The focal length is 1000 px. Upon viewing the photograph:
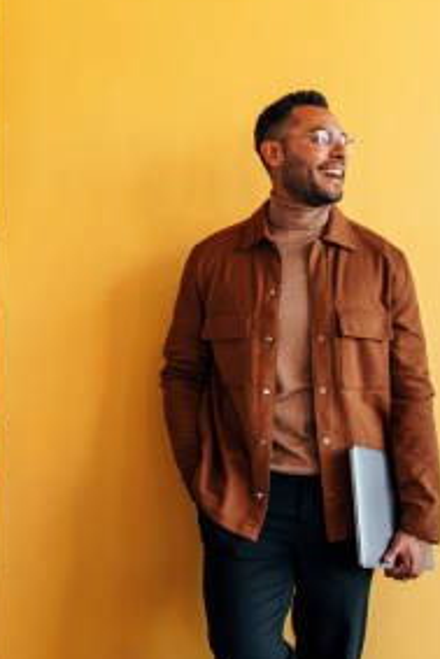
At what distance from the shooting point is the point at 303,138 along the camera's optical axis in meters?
2.24

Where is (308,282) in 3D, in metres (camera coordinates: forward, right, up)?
(2.31, 0.20, 0.11)

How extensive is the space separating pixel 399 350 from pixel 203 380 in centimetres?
46

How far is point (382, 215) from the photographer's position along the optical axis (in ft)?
8.69

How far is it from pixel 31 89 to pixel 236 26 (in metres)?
0.56

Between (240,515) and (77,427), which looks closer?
(240,515)

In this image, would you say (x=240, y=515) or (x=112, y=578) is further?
(x=112, y=578)

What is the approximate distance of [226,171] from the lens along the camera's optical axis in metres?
2.64

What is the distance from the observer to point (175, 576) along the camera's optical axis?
8.54 ft

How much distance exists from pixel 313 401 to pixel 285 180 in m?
0.50

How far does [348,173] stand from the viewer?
8.69ft

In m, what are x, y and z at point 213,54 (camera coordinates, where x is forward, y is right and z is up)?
(2.63, -0.02, 0.72)

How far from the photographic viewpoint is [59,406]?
102 inches

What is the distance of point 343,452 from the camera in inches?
87.4

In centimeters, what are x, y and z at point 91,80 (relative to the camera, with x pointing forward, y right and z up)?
(259, -34, 65)

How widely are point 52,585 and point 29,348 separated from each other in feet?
2.00

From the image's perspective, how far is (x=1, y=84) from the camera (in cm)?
257

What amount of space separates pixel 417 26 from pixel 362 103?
26 centimetres

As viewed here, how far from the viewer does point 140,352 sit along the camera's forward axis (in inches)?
103

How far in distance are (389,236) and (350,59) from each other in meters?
0.48

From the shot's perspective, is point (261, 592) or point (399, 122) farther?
point (399, 122)
